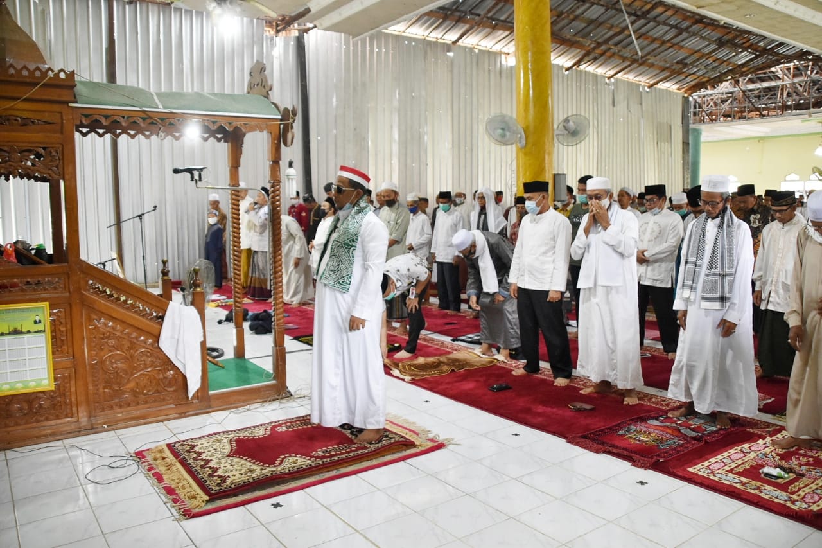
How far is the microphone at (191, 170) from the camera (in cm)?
504.3
